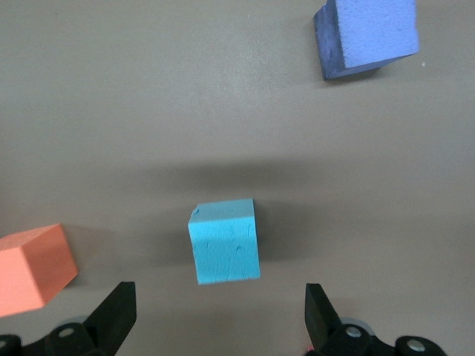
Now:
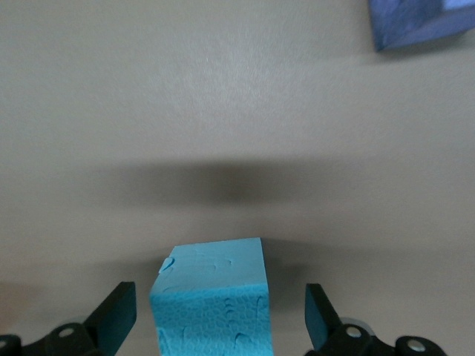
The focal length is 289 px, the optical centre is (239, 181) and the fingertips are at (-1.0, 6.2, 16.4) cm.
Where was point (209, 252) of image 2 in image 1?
[220, 206]
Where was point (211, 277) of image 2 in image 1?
[222, 216]
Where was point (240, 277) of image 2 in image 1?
[239, 215]
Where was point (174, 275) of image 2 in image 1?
[200, 216]
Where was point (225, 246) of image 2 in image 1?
[230, 203]
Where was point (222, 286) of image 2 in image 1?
[228, 219]
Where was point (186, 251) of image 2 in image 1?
[206, 206]
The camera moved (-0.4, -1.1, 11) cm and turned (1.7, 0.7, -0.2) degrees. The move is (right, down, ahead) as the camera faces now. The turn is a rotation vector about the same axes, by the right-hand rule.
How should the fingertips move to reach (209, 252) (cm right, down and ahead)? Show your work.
Match in image 1: (220, 206)
Lens distortion: small
Without the rotation = (220, 206) rotated by (-1.7, -0.7, 0.2) degrees = (216, 215)
Parallax in y = 215 - 252 = -37 px
Pixels from centre = 215 - 181 = 34 px
Depth = (focal length * move down - pixels from centre * move ahead) / parallax = (289 * (-1.1) - 34 * 11) / (-37) = (-317.9 - 374) / (-37) = -691.9 / (-37) = 18.7 cm
Right of the camera = (x - centre x) * depth / focal length = (209 - 239) * 18.7 / 289 = -1.9 cm
Down from the camera = (y - centre y) * depth / focal length = (252 - 181) * 18.7 / 289 = 4.6 cm
From the fingertips = (right, down, depth) - fingertips = (-1.9, 4.6, 18.7) - (-1.0, 6.2, 16.4) = (-0.9, -1.6, 2.3) cm
Is that point where the fingertips would close? no
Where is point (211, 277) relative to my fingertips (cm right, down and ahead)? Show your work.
Match in image 1: (222, 216)
Lens distortion: small
Without the rotation = (222, 216) rotated by (-1.7, -0.7, 0.2) degrees = (218, 225)
Parallax in y = 225 - 277 = -52 px
Pixels from centre = 225 - 181 = 44 px
Depth = (focal length * move down - pixels from centre * move ahead) / parallax = (289 * (-1.1) - 44 * 11) / (-52) = (-317.9 - 484) / (-52) = -801.9 / (-52) = 15.4 cm
Right of the camera = (x - centre x) * depth / focal length = (211 - 239) * 15.4 / 289 = -1.5 cm
Down from the camera = (y - centre y) * depth / focal length = (277 - 181) * 15.4 / 289 = 5.1 cm
From the fingertips = (right, down, depth) - fingertips = (-1.5, 5.1, 15.4) - (-1.0, 6.2, 16.4) = (-0.5, -1.1, -1.0) cm
Is that point where the fingertips would close? maybe
